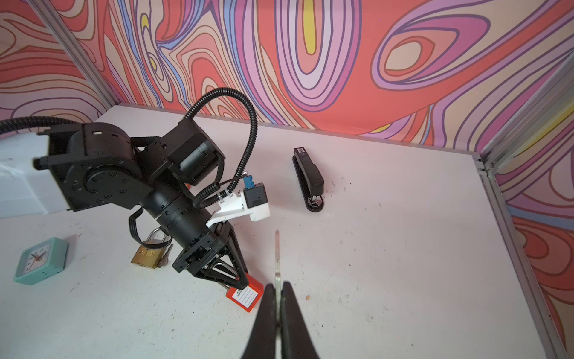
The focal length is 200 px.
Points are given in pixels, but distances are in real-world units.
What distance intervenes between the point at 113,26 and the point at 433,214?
0.920 m

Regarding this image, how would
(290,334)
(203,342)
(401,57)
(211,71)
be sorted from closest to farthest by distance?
(290,334), (203,342), (401,57), (211,71)

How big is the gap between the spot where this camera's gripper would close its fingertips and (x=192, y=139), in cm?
20.6

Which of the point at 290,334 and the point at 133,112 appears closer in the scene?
the point at 290,334

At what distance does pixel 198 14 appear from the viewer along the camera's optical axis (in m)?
0.482

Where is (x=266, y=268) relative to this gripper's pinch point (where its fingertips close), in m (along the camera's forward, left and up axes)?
(0.266, 0.015, -0.100)

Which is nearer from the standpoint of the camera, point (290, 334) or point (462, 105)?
point (290, 334)

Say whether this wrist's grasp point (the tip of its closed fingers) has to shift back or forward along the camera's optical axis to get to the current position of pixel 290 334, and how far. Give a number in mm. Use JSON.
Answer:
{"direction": "back", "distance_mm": 30}

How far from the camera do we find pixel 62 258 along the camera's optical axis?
395 mm

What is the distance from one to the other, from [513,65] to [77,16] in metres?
1.061

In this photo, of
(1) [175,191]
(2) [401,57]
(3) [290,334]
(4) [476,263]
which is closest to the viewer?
(3) [290,334]

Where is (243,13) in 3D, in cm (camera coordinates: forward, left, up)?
(45.2, 7.2, 35.0)

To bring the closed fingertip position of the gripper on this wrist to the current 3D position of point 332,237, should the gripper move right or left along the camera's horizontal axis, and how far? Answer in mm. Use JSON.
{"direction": "right", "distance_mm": 111}

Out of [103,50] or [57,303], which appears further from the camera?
[103,50]

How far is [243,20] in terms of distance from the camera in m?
0.462

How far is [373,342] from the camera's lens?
28.9cm

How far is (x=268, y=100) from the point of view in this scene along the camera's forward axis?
0.583 metres

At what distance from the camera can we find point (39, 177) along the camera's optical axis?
0.169m

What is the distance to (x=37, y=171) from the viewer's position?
0.167 metres

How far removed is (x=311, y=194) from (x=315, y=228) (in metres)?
0.067

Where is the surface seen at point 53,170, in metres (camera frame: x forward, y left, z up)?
(0.172, 0.190, 0.006)

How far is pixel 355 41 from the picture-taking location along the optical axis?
421mm

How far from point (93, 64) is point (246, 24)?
1.961 feet

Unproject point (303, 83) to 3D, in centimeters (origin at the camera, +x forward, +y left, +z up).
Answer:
(51.9, -7.2, 23.2)

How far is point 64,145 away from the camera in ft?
0.652

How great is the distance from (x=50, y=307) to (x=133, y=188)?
0.342 m

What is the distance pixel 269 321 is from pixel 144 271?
0.408 metres
